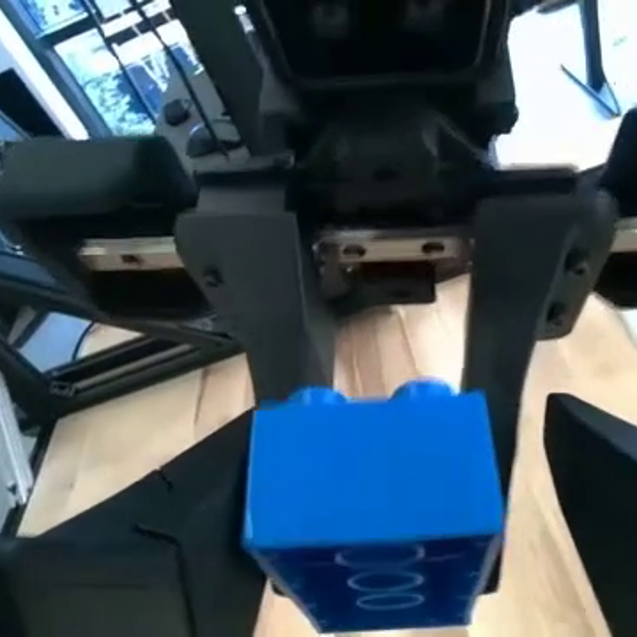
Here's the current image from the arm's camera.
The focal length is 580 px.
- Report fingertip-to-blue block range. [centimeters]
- 3.5 centimetres
